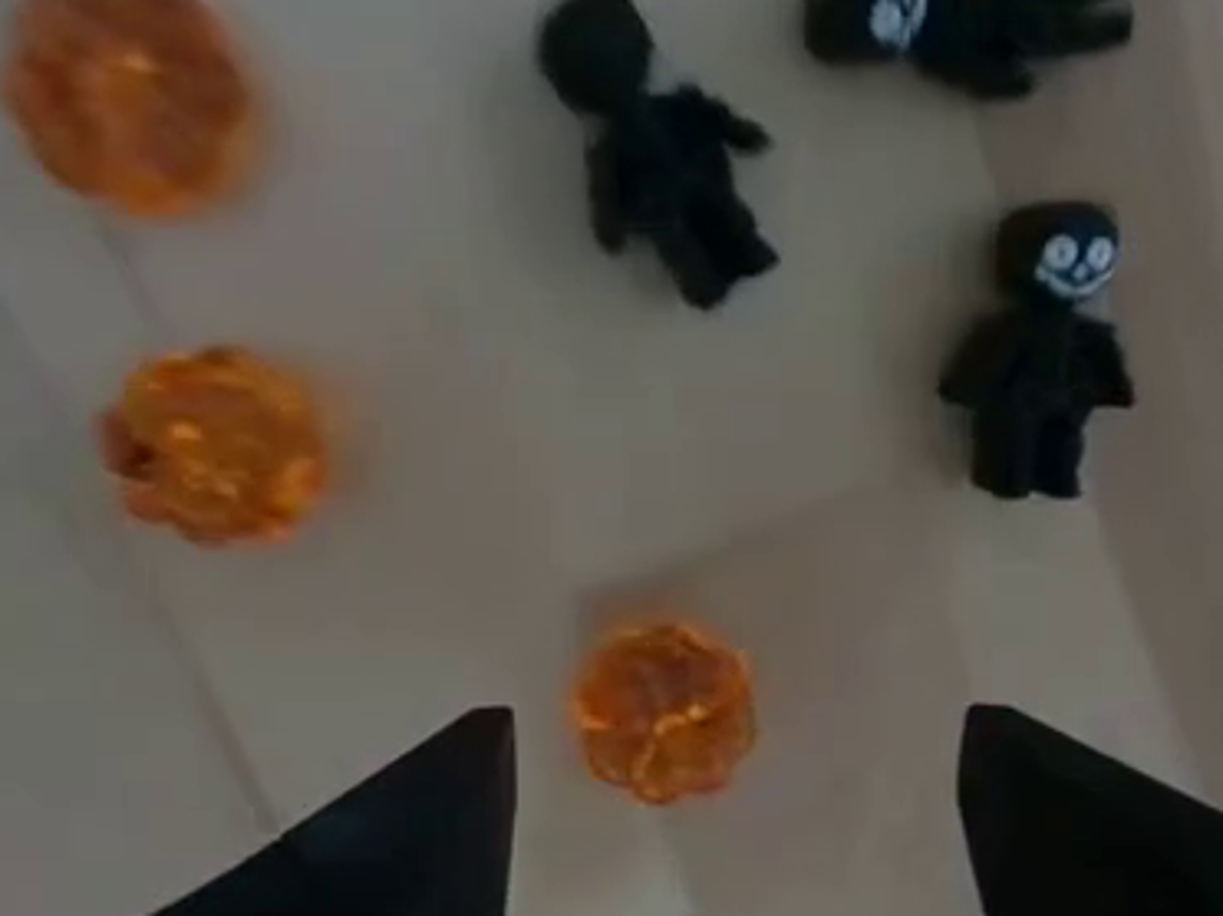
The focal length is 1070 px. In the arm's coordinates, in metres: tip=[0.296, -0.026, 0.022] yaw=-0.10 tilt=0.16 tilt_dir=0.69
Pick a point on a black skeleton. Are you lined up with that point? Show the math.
Black skeleton: pixel (1036, 373)
Going straight down, the gripper lands at: (692, 655)
Gap right in the picture ~ 0.040 m
Gap up in the picture ~ 0.035 m
Picture right, in the arm's axes = (cos(yaw), sin(yaw)) = (cos(-0.10), sin(-0.10)) = (0.995, -0.100)
Picture up, in the arm's axes = (-sin(yaw), cos(yaw)) = (0.100, 0.995)
Move = gap right * picture right + gap up * picture up = 0.040 * (0.995, -0.100) + 0.035 * (0.100, 0.995) = (0.043, 0.031) m
Goal = tip + move = (0.296, -0.026) + (0.043, 0.031) = (0.339, 0.005) m
Length of the move = sqrt(0.043**2 + 0.031**2) = 0.053 m
Lined up (within 0.02 m)? 0.053 >= 0.02, so no
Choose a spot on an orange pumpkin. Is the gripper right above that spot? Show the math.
Orange pumpkin: pixel (130, 97)
Going straight down, the gripper lands at: (692, 655)
Gap right in the picture ~ -0.060 m
Gap up in the picture ~ 0.064 m
Picture right, in the arm's axes = (cos(yaw), sin(yaw)) = (cos(-0.10), sin(-0.10)) = (0.995, -0.100)
Picture up, in the arm's axes = (-sin(yaw), cos(yaw)) = (0.100, 0.995)
Move = gap right * picture right + gap up * picture up = -0.060 * (0.995, -0.100) + 0.064 * (0.100, 0.995) = (-0.053, 0.070) m
Goal = tip + move = (0.296, -0.026) + (-0.053, 0.070) = (0.243, 0.044) m
Length of the move = sqrt((-0.053)**2 + 0.070**2) = 0.088 m
Lined up (within 0.02 m)? 0.088 >= 0.02, so no
